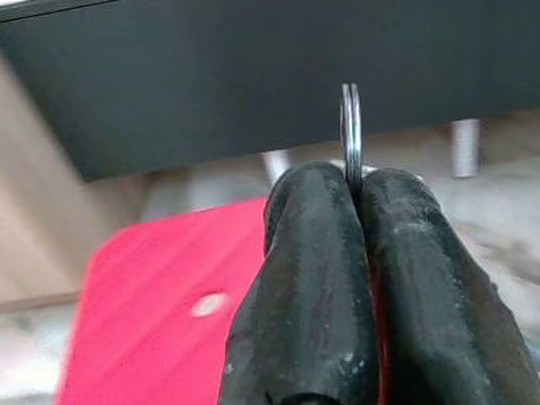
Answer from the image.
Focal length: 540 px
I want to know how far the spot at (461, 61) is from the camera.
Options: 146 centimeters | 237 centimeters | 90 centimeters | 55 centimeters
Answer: 90 centimeters
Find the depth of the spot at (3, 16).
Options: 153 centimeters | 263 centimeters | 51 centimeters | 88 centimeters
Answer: 88 centimeters
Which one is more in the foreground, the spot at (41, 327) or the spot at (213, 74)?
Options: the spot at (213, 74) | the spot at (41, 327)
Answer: the spot at (213, 74)
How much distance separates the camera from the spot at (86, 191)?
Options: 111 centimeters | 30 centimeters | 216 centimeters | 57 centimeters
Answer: 111 centimeters
